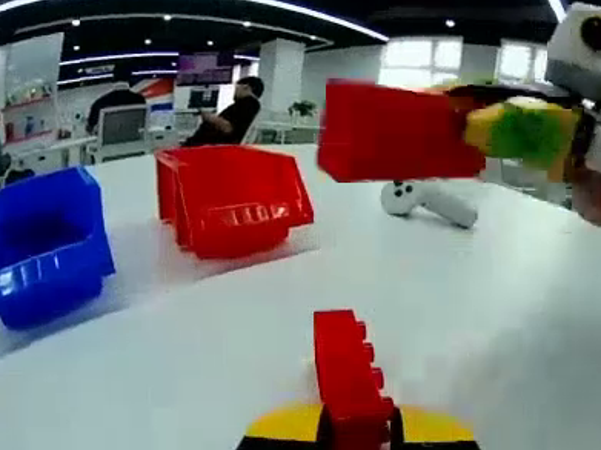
Measured from the camera, the white table at (x=142, y=370) is 14.3 cm away.
The camera depth at the larger red block at (x=395, y=132) is 9.1 cm.
The narrow red block at (x=348, y=378) has a depth from the camera of 10.7 cm.
The camera is separated from the surface at (x=108, y=380) by 13.3 cm.
The surface at (x=142, y=117) sits 225.0 cm from the camera.
The surface at (x=461, y=447) sits 6.2 cm from the camera.
Along the camera's viewing axis, the surface at (x=383, y=341) is 17.4 cm out.
